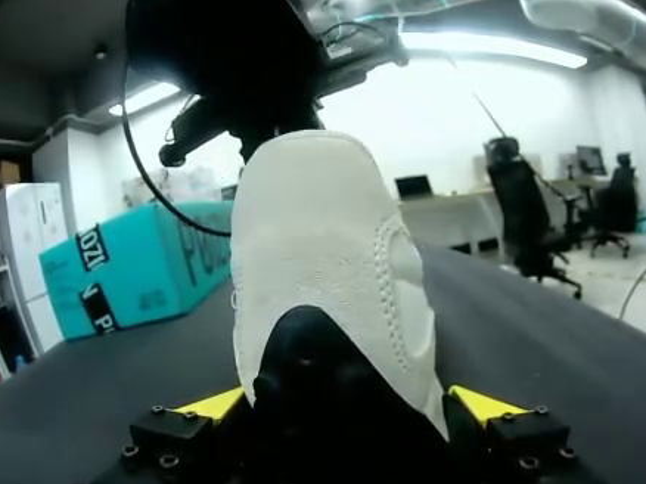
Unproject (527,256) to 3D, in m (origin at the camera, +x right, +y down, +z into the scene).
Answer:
(1.383, 0.061, 1.797)

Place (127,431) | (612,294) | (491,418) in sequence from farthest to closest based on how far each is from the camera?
(612,294) > (127,431) > (491,418)

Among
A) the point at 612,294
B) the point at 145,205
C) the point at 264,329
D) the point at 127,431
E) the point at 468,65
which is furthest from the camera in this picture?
the point at 468,65

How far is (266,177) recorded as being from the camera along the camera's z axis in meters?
0.099

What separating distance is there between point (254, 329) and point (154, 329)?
34.7cm

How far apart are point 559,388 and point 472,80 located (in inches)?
155.18

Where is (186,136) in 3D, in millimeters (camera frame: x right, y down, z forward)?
(-78, -62, 159)

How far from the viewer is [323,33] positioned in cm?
14.1

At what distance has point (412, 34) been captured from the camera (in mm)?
2596

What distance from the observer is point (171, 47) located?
9.8cm

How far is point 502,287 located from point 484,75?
3.918 metres

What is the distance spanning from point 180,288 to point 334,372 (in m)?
0.378

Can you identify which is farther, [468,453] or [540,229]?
[540,229]

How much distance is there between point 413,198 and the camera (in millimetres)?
2759

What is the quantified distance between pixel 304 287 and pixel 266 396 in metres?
0.032

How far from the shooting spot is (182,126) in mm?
157

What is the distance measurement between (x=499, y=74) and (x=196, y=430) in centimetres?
429.1

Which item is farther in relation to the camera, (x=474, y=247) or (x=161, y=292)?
(x=474, y=247)

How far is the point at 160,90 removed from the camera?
2.697 meters

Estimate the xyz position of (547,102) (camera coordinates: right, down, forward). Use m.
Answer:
(2.891, -1.988, 3.054)

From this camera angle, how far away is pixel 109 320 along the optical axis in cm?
38.4

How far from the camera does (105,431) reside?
0.463 feet
